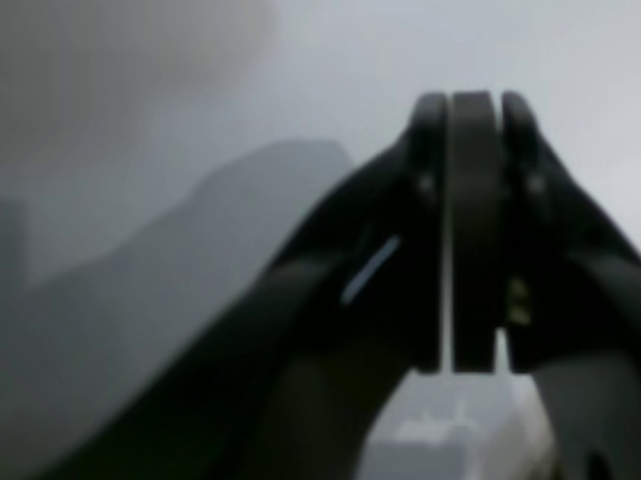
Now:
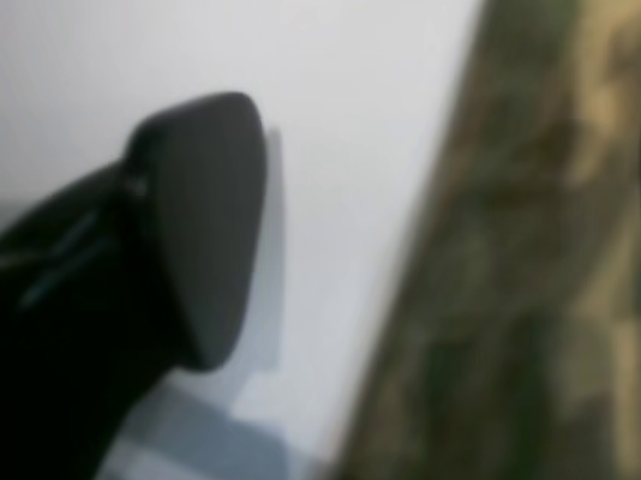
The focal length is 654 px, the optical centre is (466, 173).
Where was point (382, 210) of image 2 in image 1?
out of view
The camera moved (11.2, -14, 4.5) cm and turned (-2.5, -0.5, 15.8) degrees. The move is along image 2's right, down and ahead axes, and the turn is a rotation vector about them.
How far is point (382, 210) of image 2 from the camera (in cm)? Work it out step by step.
In image 1: out of view, so can't triangulate
Estimated depth ≈ 13.5 cm
